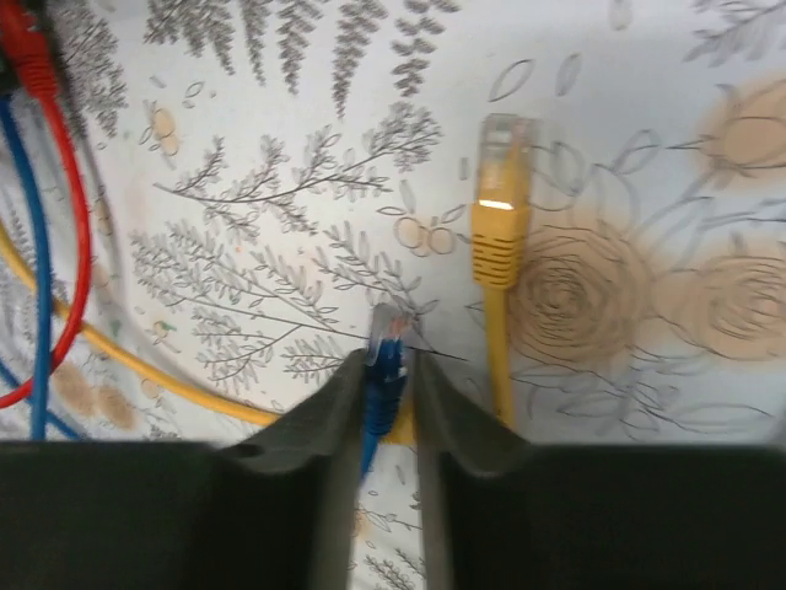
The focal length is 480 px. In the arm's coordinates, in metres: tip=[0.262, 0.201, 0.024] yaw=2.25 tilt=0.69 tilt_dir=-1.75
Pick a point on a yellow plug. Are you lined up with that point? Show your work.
Yellow plug: at (500, 209)
Where the gripper would land, going straight down: (389, 362)
Gap right in the picture ≈ 0.031 m
Gap up in the picture ≈ 0.050 m
Picture right, in the arm's axes = (cos(yaw), sin(yaw)) = (cos(2.25), sin(2.25)) = (-0.628, 0.778)
Picture up, in the arm's axes = (-sin(yaw), cos(yaw)) = (-0.778, -0.628)
Move = gap right * picture right + gap up * picture up = 0.031 * (-0.628, 0.778) + 0.050 * (-0.778, -0.628) = (-0.058, -0.007) m
Goal = tip + move = (0.262, 0.201) + (-0.058, -0.007) = (0.204, 0.194) m
Length of the move = sqrt((-0.058)^2 + (-0.007)^2) = 0.058 m
Lined up (within 0.02 m)? 0.058 >= 0.02, so no
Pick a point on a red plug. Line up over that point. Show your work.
Red plug: at (22, 42)
Where the gripper would land, going straight down: (389, 362)
Gap right in the picture ≈ -0.148 m
Gap up in the picture ≈ 0.097 m
Picture right, in the arm's axes = (cos(yaw), sin(yaw)) = (cos(2.25), sin(2.25)) = (-0.628, 0.778)
Picture up, in the arm's axes = (-sin(yaw), cos(yaw)) = (-0.778, -0.628)
Move = gap right * picture right + gap up * picture up = -0.148 * (-0.628, 0.778) + 0.097 * (-0.778, -0.628) = (0.017, -0.176) m
Goal = tip + move = (0.262, 0.201) + (0.017, -0.176) = (0.279, 0.025) m
Length of the move = sqrt(0.017^2 + (-0.176)^2) = 0.177 m
Lined up before moving (within 0.02 m)? 0.177 >= 0.02, so no
